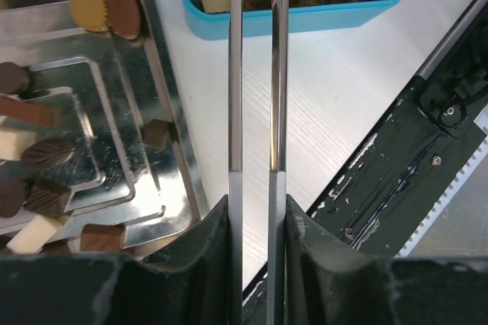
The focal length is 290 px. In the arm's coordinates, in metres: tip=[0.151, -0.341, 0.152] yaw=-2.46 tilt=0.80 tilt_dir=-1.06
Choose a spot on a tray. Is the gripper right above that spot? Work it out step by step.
Tray: at (99, 80)
Going straight down, the gripper lands at: (234, 168)
Offset right in the picture ≈ -0.117 m
Offset up in the picture ≈ 0.081 m
Picture right, in the arm's axes = (cos(yaw), sin(yaw)) = (cos(-2.46), sin(-2.46)) = (-0.777, -0.630)
Picture up, in the arm's axes = (-sin(yaw), cos(yaw)) = (0.630, -0.777)
Move = offset right · picture right + offset up · picture up = -0.117 · (-0.777, -0.630) + 0.081 · (0.630, -0.777) = (0.142, 0.011) m
Goal = tip + move = (0.151, -0.341) + (0.142, 0.011) = (0.293, -0.330) m
Distance to move = √(0.142² + 0.011²) = 0.142 m
Lined up (within 0.02 m)? 0.142 ≥ 0.02, so no
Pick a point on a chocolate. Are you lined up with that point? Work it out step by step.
Chocolate: at (50, 152)
Going straight down, the gripper lands at: (234, 168)
Offset right in the picture ≈ -0.154 m
Offset up in the picture ≈ 0.019 m
Picture right, in the arm's axes = (cos(yaw), sin(yaw)) = (cos(-2.46), sin(-2.46)) = (-0.777, -0.630)
Picture up, in the arm's axes = (-sin(yaw), cos(yaw)) = (0.630, -0.777)
Move = offset right · picture right + offset up · picture up = -0.154 · (-0.777, -0.630) + 0.019 · (0.630, -0.777) = (0.132, 0.082) m
Goal = tip + move = (0.151, -0.341) + (0.132, 0.082) = (0.283, -0.259) m
Distance to move = √(0.132² + 0.082²) = 0.155 m
Lined up (within 0.02 m)? 0.155 ≥ 0.02, so no
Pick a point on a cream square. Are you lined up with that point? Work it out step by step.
Cream square: at (6, 141)
Going straight down, the gripper lands at: (234, 168)
Offset right in the picture ≈ -0.184 m
Offset up in the picture ≈ 0.028 m
Picture right, in the arm's axes = (cos(yaw), sin(yaw)) = (cos(-2.46), sin(-2.46)) = (-0.777, -0.630)
Picture up, in the arm's axes = (-sin(yaw), cos(yaw)) = (0.630, -0.777)
Move = offset right · picture right + offset up · picture up = -0.184 · (-0.777, -0.630) + 0.028 · (0.630, -0.777) = (0.161, 0.094) m
Goal = tip + move = (0.151, -0.341) + (0.161, 0.094) = (0.312, -0.247) m
Distance to move = √(0.161² + 0.094²) = 0.186 m
Lined up (within 0.02 m)? 0.186 ≥ 0.02, so no
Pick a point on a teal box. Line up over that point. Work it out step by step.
Teal box: at (323, 17)
Going straight down, the gripper lands at: (234, 168)
Offset right in the picture ≈ 0.072 m
Offset up in the picture ≈ 0.130 m
Picture right, in the arm's axes = (cos(yaw), sin(yaw)) = (cos(-2.46), sin(-2.46)) = (-0.777, -0.630)
Picture up, in the arm's axes = (-sin(yaw), cos(yaw)) = (0.630, -0.777)
Move = offset right · picture right + offset up · picture up = 0.072 · (-0.777, -0.630) + 0.130 · (0.630, -0.777) = (0.026, -0.146) m
Goal = tip + move = (0.151, -0.341) + (0.026, -0.146) = (0.177, -0.487) m
Distance to move = √(0.026² + (-0.146)²) = 0.148 m
Lined up before moving (within 0.02 m)? 0.148 ≥ 0.02, so no
